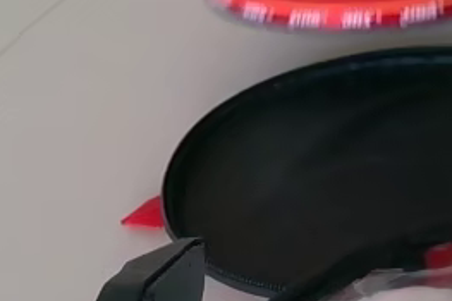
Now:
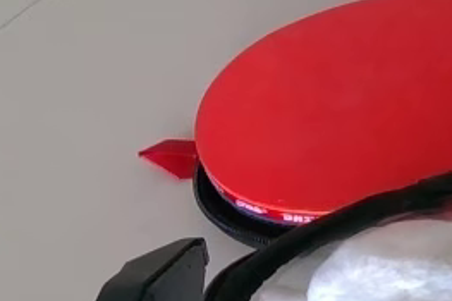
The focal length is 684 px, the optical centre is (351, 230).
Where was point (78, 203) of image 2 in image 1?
[60, 270]
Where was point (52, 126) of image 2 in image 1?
[29, 189]
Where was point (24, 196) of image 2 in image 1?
[5, 265]
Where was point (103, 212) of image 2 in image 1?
[87, 277]
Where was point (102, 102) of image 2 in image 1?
[78, 161]
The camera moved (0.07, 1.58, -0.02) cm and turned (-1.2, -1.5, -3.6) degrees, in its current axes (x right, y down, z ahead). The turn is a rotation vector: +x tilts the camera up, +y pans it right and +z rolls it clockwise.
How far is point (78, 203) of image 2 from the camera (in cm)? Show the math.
In image 1: (60, 270)
Lens distortion: small
Corrected for the turn = (60, 270) rotated by (1.2, 1.5, 3.6) degrees = (80, 238)
Disparity in y = 238 - 203 = 35 px
Pixels from centre = 238 - 230 = 8 px
Depth = (focal length * move down - pixels from centre * move ahead) / disparity = (684 * 1.58 - 8 * (-0.02)) / 35 = (1080.72 - (-0.16)) / 35 = 1080.88 / 35 = 30.9 cm
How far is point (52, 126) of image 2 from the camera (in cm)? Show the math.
In image 1: (29, 189)
Lens distortion: small
Corrected for the turn = (29, 189) rotated by (1.2, 1.5, 3.6) degrees = (54, 156)
Disparity in y = 156 - 126 = 30 px
Pixels from centre = 156 - 230 = -74 px
Depth = (focal length * move down - pixels from centre * move ahead) / disparity = (684 * 1.58 - (-74) * (-0.02)) / 30 = (1080.72 - 1.48) / 30 = 1079.24 / 30 = 36.0 cm
